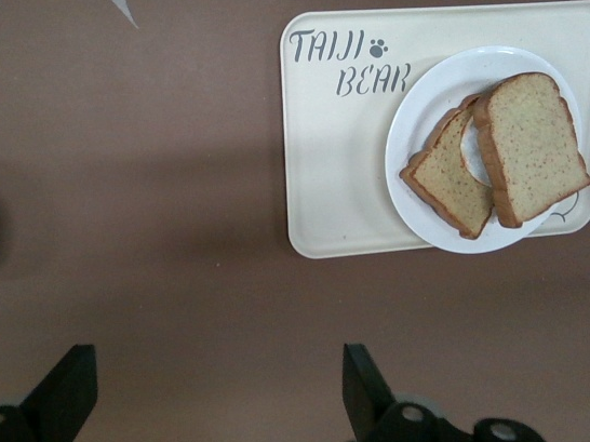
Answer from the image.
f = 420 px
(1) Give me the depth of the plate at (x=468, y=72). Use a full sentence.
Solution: Seen from the camera, the plate at (x=468, y=72) lies at a depth of 17.2in.
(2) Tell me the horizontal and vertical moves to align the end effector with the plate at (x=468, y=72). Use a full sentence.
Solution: Before approaching the plate at (x=468, y=72), the arm must first move 9.5in to the right and 6.5in up.
